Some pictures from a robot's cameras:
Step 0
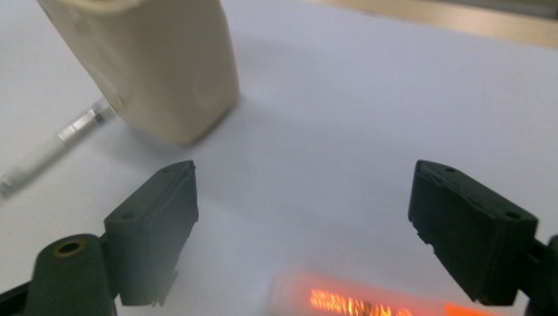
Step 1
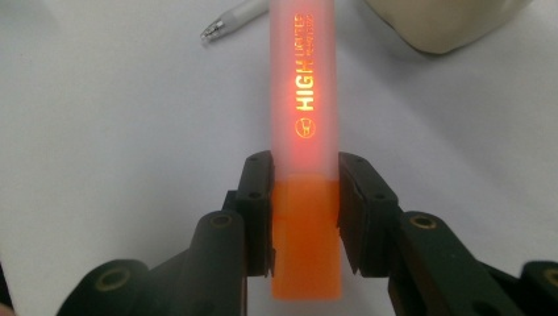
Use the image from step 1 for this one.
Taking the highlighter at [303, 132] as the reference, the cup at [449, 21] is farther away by 0.05 m.
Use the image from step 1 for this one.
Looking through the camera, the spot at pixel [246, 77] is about 0.17 m away.
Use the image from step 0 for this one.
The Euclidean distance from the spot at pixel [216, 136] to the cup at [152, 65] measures 0.07 m.
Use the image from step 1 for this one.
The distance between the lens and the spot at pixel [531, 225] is 0.13 m.
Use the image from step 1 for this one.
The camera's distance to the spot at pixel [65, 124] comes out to 0.17 m.
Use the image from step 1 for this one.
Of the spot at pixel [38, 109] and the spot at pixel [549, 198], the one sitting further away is the spot at pixel [38, 109].
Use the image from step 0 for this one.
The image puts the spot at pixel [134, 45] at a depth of 0.14 m.
